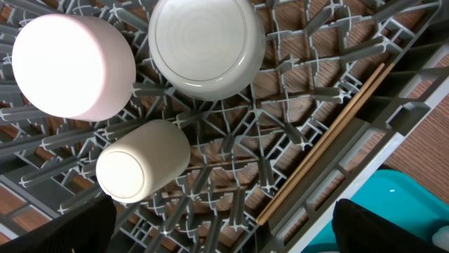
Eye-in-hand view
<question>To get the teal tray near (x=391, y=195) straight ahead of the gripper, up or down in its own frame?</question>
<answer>The gripper should go down.</answer>
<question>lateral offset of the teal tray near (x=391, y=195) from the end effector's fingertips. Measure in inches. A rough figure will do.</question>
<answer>Something like 9 in right.</answer>
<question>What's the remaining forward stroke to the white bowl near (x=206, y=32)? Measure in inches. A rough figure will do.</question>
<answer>Approx. 6 in.</answer>
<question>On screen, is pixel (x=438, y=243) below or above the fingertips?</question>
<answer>In the shot, pixel (x=438, y=243) is below the fingertips.</answer>
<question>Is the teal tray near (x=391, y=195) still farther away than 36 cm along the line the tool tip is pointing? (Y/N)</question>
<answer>N.</answer>
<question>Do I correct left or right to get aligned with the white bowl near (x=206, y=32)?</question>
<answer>From what I can see, left.</answer>
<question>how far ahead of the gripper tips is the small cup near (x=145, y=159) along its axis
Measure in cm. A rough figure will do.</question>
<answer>That'd be 10 cm.</answer>
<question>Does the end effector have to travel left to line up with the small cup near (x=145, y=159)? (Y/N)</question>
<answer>Y.</answer>
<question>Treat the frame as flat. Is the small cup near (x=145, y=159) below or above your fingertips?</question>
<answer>The small cup near (x=145, y=159) appears above the fingertips in the frame.</answer>
